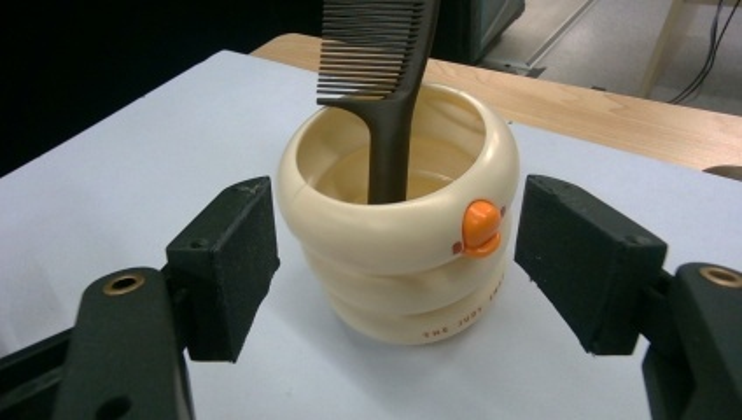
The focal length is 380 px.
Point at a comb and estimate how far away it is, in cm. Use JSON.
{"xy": [377, 30], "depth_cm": 17.1}
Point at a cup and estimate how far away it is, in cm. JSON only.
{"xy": [408, 258], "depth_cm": 13.8}
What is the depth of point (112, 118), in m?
0.422
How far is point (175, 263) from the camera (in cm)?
7.1
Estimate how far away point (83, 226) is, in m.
0.307
